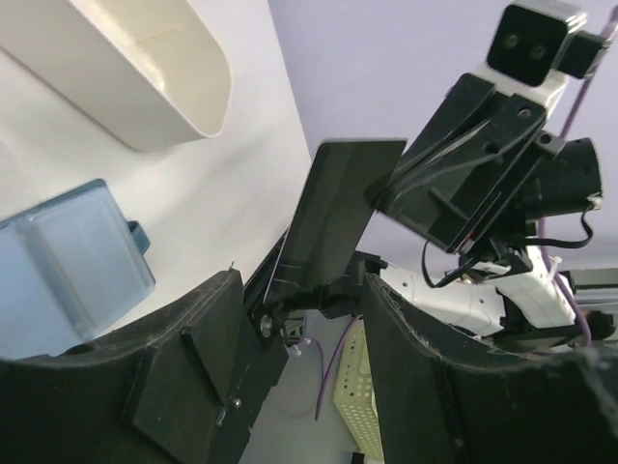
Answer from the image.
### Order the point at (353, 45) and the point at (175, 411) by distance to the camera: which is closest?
point at (175, 411)

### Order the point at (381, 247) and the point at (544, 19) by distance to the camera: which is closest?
point at (544, 19)

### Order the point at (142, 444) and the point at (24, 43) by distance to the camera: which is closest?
point at (142, 444)

